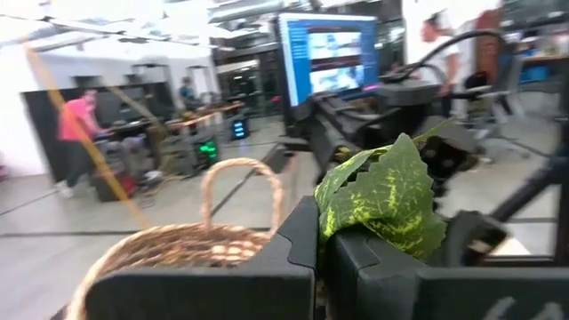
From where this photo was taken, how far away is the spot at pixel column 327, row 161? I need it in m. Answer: Roughly 0.29 meters from the viewpoint.
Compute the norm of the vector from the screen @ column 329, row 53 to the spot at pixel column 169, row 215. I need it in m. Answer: It's about 2.60 meters.
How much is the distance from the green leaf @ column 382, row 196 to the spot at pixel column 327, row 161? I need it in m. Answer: My estimate is 0.20 meters.
